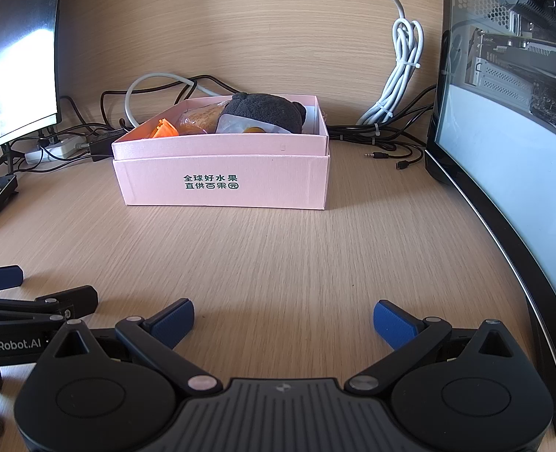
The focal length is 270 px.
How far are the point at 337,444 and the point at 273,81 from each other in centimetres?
41.6

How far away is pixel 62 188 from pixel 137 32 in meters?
0.283

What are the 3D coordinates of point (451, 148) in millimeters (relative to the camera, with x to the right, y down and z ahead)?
(183, -85, 243)

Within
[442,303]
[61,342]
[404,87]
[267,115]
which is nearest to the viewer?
[61,342]

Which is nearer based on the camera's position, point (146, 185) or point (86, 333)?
point (86, 333)

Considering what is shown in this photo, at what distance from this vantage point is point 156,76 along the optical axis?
35.9 cm

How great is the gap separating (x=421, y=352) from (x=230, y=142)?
0.611 ft

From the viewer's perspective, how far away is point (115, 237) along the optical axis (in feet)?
0.696

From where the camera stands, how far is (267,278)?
0.175 m

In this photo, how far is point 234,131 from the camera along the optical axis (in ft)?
0.857

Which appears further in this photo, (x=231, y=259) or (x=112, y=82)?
(x=112, y=82)

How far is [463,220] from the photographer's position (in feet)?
0.745

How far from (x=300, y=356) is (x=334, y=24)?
391 mm

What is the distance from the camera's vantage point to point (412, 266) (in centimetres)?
18.1

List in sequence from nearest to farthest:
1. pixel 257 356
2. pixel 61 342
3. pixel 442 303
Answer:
1. pixel 61 342
2. pixel 257 356
3. pixel 442 303

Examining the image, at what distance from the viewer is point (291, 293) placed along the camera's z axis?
16.5 centimetres

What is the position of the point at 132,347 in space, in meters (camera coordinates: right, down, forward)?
(-0.044, 0.036, 0.069)

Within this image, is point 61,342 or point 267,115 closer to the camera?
point 61,342

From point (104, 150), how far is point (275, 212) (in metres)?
0.330

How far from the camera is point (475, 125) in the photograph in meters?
0.188

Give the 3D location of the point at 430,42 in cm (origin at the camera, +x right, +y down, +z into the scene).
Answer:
(20.9, -26.0, 27.9)

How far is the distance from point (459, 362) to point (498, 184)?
0.168 meters

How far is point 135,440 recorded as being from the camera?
1.34 inches
